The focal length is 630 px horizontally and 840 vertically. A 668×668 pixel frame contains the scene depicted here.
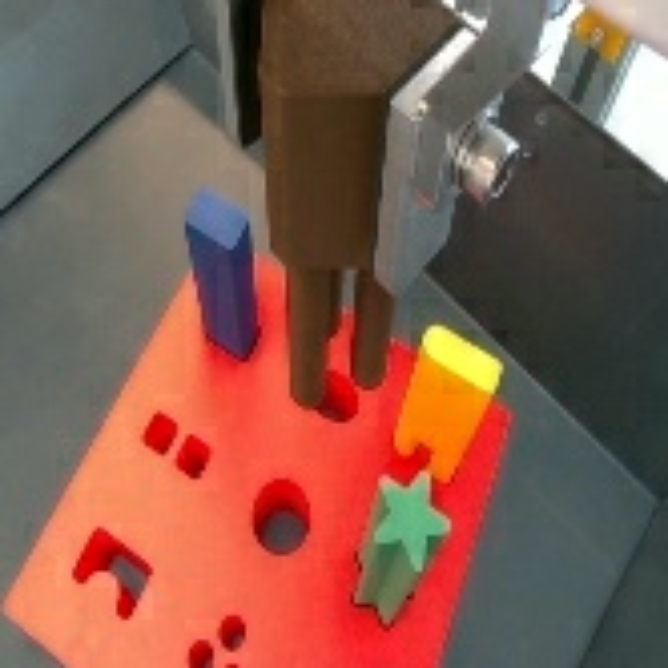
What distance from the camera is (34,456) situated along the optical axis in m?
0.438

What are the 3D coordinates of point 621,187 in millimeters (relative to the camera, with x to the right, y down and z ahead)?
(166, -64, 368)

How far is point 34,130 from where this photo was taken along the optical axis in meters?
0.513

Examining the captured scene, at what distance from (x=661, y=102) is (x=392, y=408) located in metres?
0.357

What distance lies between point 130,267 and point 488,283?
28.1 cm

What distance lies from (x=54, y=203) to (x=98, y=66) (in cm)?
10.2

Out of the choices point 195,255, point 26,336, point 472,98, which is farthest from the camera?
point 26,336

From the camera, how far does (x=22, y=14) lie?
501 mm

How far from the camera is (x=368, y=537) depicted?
0.324 meters

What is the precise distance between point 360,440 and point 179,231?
0.701 ft

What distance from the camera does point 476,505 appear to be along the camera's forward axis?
39.8cm

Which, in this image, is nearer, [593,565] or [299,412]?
[299,412]

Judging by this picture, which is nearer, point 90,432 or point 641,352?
point 641,352

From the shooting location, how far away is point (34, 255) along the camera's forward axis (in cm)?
49.6

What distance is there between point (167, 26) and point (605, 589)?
50.3 cm

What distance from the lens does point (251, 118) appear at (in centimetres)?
15.5

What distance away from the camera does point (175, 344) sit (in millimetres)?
422

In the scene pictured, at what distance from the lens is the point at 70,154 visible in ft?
1.753

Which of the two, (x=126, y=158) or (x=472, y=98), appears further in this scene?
(x=126, y=158)

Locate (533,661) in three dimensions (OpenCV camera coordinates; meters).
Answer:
(0.127, 0.158, 0.414)

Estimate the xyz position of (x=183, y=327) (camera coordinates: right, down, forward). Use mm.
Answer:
(-104, -3, 426)

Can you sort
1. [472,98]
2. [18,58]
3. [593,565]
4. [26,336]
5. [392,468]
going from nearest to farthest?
[472,98], [392,468], [593,565], [26,336], [18,58]

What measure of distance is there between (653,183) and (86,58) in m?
0.450
